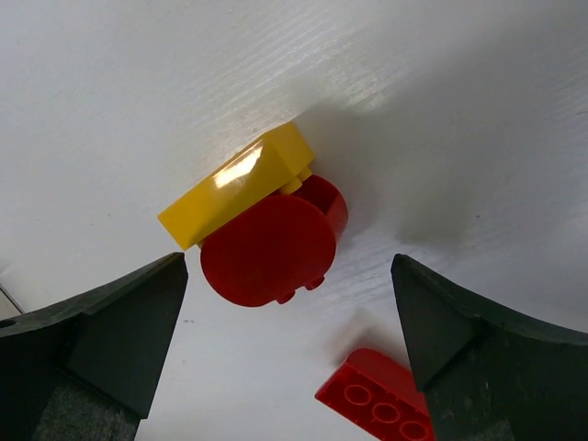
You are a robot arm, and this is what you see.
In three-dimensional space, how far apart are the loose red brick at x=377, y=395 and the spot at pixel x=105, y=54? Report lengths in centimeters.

Approx. 20.4 centimeters.

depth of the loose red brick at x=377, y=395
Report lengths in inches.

Approx. 6.6 inches.

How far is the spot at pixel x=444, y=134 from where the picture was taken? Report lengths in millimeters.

Approx. 140 millimeters.

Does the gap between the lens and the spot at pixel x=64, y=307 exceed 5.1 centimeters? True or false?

True.

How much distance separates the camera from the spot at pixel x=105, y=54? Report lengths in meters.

Approx. 0.166 meters.

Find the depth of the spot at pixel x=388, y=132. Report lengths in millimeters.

Approx. 145 millimeters.

